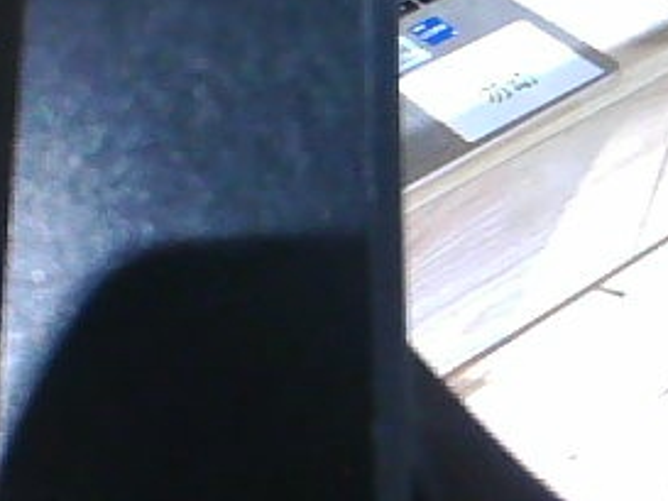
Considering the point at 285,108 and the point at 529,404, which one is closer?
the point at 285,108

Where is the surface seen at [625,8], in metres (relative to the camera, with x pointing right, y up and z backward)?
(0.144, 0.122, -0.616)

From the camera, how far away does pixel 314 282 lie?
85mm

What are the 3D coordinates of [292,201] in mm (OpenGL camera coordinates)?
(-3, 3, -86)

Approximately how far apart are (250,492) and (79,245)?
0.066ft

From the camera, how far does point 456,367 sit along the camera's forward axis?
0.638 meters

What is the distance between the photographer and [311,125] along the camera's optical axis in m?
0.087

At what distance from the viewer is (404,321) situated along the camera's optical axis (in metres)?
0.088

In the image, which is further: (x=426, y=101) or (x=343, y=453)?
(x=426, y=101)

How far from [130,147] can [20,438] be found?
2.1 cm

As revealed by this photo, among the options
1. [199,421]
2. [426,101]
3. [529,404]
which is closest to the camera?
[199,421]

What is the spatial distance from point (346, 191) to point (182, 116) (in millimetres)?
13

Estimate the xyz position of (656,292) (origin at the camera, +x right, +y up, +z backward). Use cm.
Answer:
(18.6, -2.2, -74.4)

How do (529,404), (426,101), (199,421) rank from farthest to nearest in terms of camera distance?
(529,404)
(426,101)
(199,421)

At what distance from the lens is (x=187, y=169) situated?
85mm

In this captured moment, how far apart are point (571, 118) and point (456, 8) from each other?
3.16 inches

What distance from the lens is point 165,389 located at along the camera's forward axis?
8.2cm

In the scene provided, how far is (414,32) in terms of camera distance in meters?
0.576

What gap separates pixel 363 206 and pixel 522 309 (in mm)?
573

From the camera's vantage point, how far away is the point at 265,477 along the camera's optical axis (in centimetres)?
8.3

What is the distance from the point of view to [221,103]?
86 millimetres

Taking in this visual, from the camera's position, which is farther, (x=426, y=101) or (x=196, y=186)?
(x=426, y=101)
